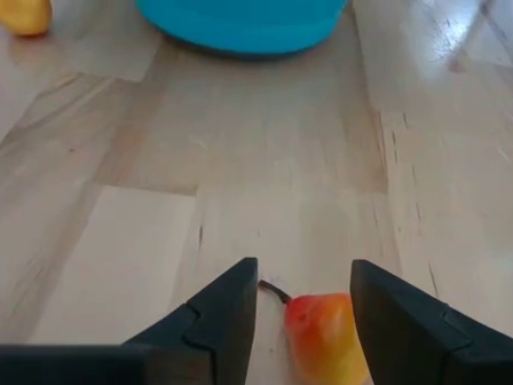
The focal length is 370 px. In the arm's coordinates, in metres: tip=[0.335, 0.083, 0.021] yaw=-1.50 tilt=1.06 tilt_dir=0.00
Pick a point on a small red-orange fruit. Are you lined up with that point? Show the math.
Small red-orange fruit: at (322, 337)
Spot straight below the gripper: (298, 303)
Error right in the picture ≈ 0.005 m
Error up in the picture ≈ -0.013 m
Picture right, in the arm's axes = (cos(yaw), sin(yaw)) = (cos(-1.50), sin(-1.50)) = (0.071, -0.997)
Picture up, in the arm's axes = (-sin(yaw), cos(yaw)) = (0.997, 0.071)
Move = error right × picture right + error up × picture up = 0.005 × (0.071, -0.997) + (-0.013) × (0.997, 0.071) = (-0.013, -0.006) m
Goal = tip + move = (0.335, 0.083) + (-0.013, -0.006) = (0.322, 0.077) m
Length of the move = √((-0.013)² + (-0.006)²) = 0.014 m
Lined up (within 0.02 m)? 0.014 < 0.02, so yes
